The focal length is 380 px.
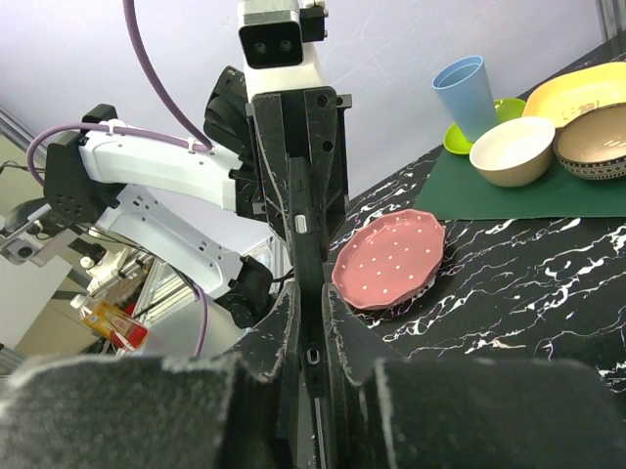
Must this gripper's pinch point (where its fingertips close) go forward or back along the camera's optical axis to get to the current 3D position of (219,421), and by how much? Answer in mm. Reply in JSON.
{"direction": "back", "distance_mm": 110}

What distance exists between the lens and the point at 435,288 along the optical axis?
1.755ft

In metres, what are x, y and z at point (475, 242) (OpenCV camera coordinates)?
(0.228, 0.006, 0.547)

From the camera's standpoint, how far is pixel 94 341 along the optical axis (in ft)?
9.060

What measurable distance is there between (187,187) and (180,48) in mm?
386

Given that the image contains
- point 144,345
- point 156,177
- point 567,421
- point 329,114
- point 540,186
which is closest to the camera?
point 567,421

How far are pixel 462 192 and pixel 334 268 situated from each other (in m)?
0.256

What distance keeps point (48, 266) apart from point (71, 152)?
8.410ft

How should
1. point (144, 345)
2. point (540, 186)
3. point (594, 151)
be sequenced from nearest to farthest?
point (594, 151) → point (540, 186) → point (144, 345)

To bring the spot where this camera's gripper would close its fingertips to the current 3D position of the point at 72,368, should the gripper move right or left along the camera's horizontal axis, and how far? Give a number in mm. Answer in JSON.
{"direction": "left", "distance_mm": 20}

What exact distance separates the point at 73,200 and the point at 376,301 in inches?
16.51

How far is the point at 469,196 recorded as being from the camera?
616 mm

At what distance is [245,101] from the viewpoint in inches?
13.68

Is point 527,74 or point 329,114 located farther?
point 527,74

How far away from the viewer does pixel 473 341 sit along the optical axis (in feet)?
1.470

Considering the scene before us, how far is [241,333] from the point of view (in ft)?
2.382

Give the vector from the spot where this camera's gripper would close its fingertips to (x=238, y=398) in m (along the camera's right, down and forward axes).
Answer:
(-0.007, -0.001, -0.106)

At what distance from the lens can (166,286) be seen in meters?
1.095

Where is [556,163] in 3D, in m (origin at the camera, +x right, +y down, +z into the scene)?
(0.349, -0.109, 0.553)

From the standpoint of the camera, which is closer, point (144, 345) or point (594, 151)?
point (594, 151)

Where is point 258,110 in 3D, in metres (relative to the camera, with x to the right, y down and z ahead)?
(-0.041, -0.089, 0.267)

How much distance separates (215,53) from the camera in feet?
2.234

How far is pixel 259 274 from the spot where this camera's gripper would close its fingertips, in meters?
0.454

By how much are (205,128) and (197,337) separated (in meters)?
0.558

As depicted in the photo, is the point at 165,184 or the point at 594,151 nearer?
the point at 165,184

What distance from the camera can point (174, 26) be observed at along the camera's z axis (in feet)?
2.140

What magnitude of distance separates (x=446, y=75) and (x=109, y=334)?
912mm
